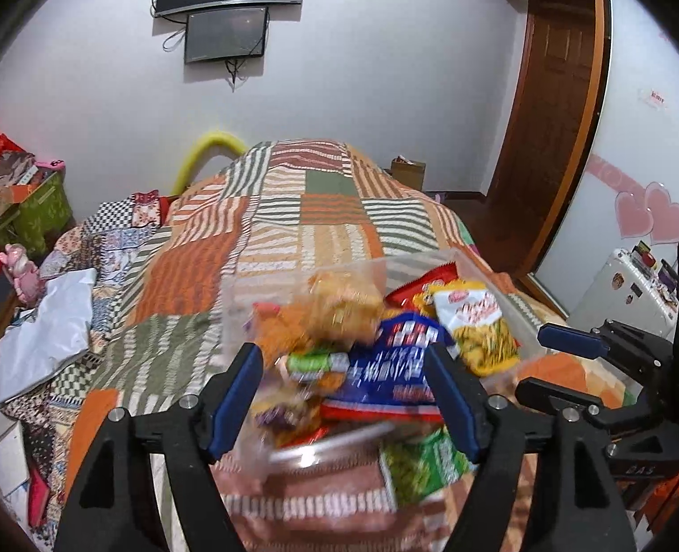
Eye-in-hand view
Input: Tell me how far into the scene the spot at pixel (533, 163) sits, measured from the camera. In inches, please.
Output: 60.8 in.
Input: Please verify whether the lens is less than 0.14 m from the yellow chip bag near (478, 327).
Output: Nope.
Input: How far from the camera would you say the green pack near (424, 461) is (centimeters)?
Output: 16.0 cm.
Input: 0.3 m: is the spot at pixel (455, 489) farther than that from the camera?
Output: Nope.
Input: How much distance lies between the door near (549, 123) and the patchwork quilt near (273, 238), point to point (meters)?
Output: 2.114 m.
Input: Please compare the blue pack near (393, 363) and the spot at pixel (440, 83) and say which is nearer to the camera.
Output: The blue pack near (393, 363).
